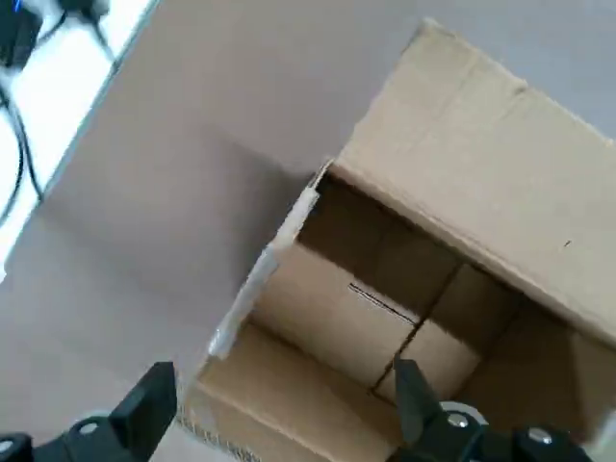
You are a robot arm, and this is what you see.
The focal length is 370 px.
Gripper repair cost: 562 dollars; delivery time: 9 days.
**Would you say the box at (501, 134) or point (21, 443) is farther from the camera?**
The box at (501, 134).

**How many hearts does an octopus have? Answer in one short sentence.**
An octopus has three hearts.

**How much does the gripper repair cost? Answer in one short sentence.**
The gripper repair costs 562 dollars.

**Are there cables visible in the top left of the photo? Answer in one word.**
Yes

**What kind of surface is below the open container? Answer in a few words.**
A plain greyish surface

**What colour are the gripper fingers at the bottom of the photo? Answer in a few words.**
Black

